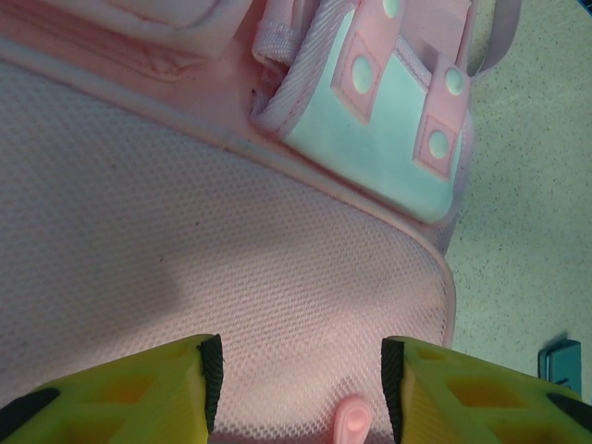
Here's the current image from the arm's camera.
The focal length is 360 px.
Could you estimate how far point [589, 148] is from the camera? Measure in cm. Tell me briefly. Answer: Depth: 51.4 cm.
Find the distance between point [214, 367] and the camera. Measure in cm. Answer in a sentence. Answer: I'd estimate 8.7 cm.
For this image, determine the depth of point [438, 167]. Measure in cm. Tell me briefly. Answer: Somewhere near 15.6 cm.
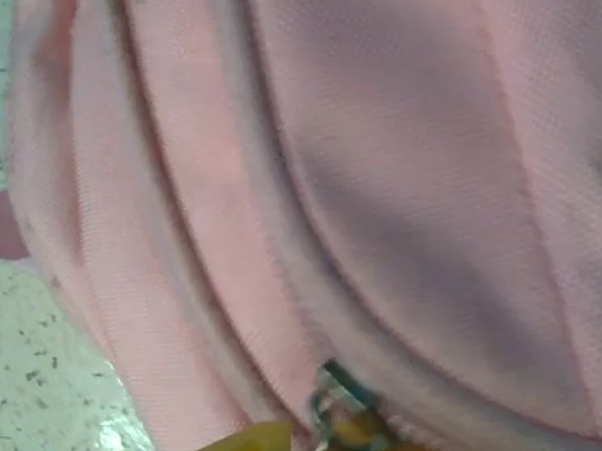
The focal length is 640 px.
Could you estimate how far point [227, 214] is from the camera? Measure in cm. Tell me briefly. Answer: Depth: 10.1 cm.
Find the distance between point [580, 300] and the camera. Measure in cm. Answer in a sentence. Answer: I'd estimate 7.6 cm.
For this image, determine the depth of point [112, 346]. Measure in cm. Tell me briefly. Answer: Somewhere near 12.8 cm.
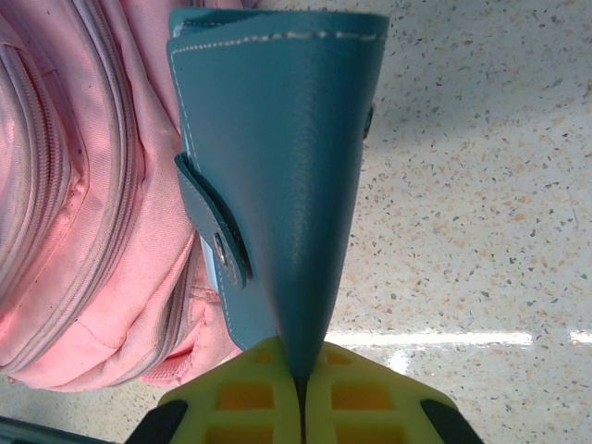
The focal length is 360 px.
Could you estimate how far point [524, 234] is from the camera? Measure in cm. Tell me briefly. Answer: Depth: 18.1 cm.
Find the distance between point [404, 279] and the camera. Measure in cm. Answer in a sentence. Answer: I'd estimate 21.4 cm.
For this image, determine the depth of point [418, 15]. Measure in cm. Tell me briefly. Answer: Somewhere near 18.6 cm.
